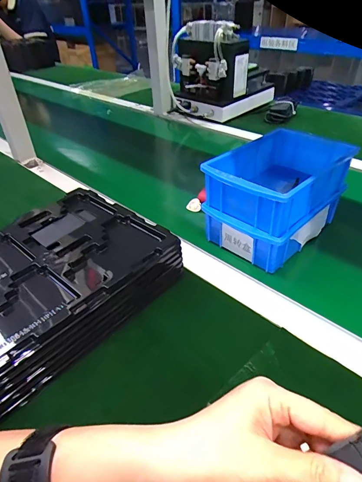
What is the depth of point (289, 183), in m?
0.44
